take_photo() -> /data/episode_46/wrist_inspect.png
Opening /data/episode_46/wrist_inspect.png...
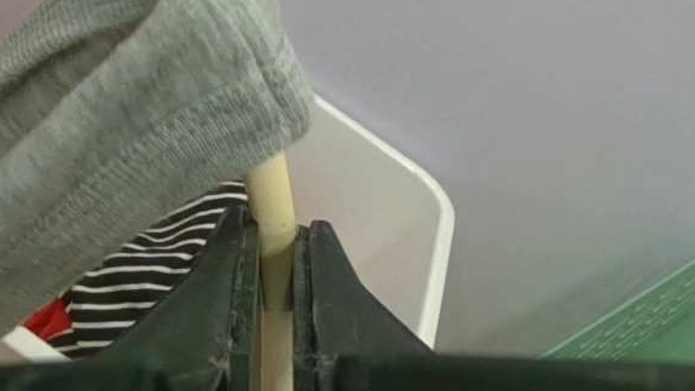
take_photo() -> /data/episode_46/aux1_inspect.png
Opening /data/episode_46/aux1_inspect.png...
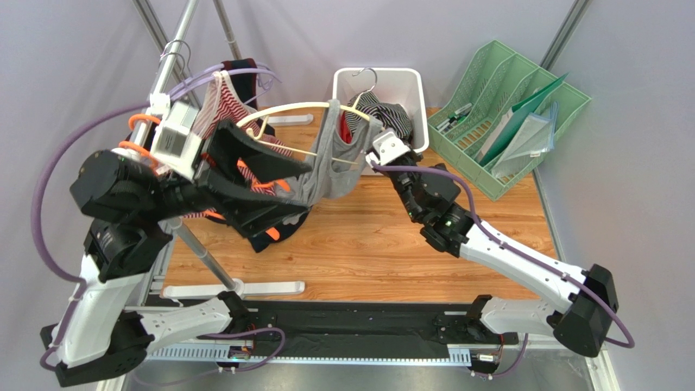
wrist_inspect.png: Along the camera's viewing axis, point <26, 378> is 3.4 centimetres out.
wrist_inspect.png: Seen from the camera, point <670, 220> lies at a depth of 63.5 centimetres.
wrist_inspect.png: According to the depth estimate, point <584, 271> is 67.5 centimetres from the camera.
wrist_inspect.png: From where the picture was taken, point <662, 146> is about 60.6 centimetres away.
